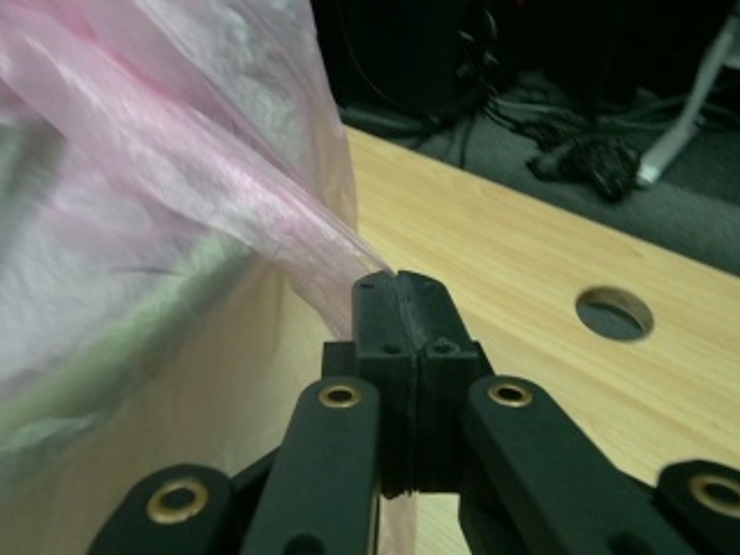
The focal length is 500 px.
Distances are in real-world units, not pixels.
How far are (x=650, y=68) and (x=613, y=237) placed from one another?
165.4cm

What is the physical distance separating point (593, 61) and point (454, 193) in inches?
53.69

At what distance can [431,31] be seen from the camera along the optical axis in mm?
1461

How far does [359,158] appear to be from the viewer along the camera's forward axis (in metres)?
0.476

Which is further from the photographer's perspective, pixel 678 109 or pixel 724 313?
pixel 678 109

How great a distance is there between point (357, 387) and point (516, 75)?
6.947 feet

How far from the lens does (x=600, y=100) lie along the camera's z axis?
1553 mm

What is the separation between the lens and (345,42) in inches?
58.76

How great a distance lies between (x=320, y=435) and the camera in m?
0.060

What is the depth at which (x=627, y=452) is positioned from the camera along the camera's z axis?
0.272 meters

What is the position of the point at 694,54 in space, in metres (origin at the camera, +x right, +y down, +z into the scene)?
(1.024, -0.705, 1.605)

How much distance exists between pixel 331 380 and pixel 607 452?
252 mm

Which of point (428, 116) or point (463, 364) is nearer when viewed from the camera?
point (463, 364)

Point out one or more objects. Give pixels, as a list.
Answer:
- pink bag (248,197)

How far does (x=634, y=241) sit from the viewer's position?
0.390m

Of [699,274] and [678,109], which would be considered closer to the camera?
[699,274]

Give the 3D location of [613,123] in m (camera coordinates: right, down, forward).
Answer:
(0.832, -0.526, 1.735)

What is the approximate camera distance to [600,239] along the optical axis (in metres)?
0.392
